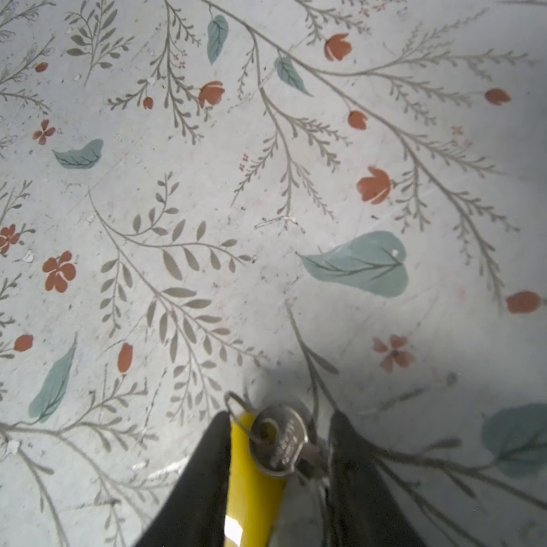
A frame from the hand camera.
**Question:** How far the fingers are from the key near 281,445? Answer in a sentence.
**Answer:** Measured from the fingertips, the key near 281,445 is 0.3 in away.

